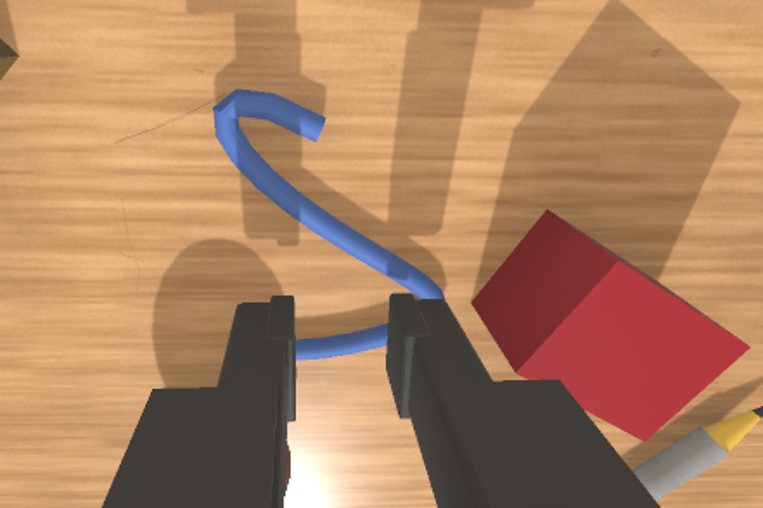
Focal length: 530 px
In the gripper's forward direction, the gap from the tips to the surface at 348,379 measures 0.022 m.
In the gripper's forward direction, the gap from the tips to the surface at 751,384 measures 0.023 m.
To bring the tool in line with the block @ 601,329, nudge it right.
